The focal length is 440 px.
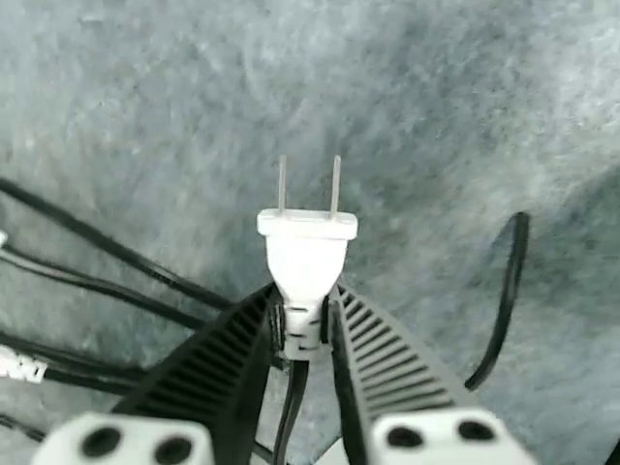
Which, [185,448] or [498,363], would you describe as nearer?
[185,448]

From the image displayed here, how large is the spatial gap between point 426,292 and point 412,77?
0.086 m

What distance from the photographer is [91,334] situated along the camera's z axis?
19.9 centimetres

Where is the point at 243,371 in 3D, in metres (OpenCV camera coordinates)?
(-0.014, 0.030, 0.094)

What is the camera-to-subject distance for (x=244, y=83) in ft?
0.487

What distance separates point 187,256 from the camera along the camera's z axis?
0.179 meters

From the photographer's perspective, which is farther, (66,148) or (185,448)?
(66,148)

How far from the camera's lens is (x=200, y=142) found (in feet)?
0.518

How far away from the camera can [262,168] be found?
0.529 ft

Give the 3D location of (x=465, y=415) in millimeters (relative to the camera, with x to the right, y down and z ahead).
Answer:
(27, 32, 76)

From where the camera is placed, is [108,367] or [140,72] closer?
[140,72]

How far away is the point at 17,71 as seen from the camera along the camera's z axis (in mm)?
150

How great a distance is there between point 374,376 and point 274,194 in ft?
0.303

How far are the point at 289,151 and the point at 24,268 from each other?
12.4 cm

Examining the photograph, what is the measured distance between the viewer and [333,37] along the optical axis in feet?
0.465

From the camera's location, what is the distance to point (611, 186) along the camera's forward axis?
0.159 meters

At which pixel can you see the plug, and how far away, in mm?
(307,247), 117 mm

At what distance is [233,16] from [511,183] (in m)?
0.112
